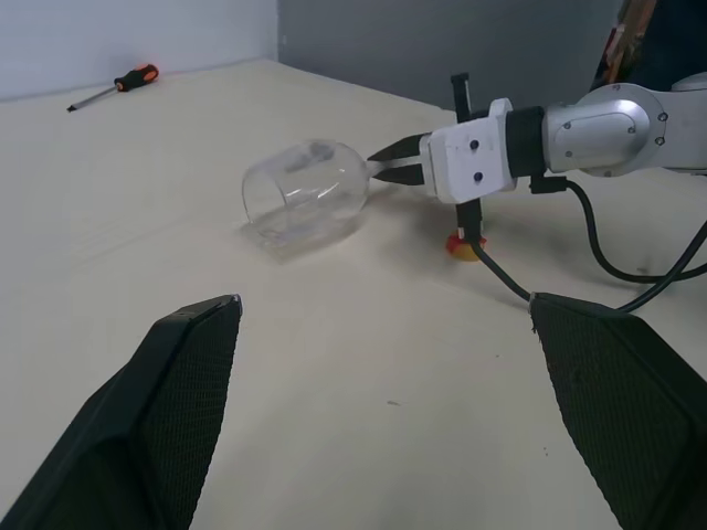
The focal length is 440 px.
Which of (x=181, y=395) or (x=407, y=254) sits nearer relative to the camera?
(x=181, y=395)

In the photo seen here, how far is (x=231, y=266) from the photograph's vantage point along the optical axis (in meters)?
0.309

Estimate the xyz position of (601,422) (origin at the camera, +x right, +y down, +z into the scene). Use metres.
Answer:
(0.044, 0.028, 0.075)

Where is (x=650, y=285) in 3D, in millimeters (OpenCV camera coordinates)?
(227, 15, 326)

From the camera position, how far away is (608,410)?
0.240 ft

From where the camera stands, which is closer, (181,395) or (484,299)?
(181,395)

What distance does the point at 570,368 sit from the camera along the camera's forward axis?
0.085 m

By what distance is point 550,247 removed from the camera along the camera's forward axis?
0.359m

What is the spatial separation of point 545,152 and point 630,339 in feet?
0.777

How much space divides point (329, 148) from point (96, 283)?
199 millimetres

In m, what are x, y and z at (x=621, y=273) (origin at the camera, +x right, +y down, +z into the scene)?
(0.202, 0.005, 0.322)

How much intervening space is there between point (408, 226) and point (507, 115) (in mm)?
124

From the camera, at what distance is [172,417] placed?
0.066m

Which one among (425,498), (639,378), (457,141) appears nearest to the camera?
(639,378)

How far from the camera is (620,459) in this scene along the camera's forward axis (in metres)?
0.070

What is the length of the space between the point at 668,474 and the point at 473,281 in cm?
26.5

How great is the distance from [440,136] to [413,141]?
63mm

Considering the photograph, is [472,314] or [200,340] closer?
[200,340]

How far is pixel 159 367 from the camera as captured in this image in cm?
6.6

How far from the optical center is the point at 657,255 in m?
0.364

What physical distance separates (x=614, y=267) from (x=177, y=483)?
1.129 feet

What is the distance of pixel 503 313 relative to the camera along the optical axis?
294mm

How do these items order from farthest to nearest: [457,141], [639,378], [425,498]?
1. [457,141]
2. [425,498]
3. [639,378]
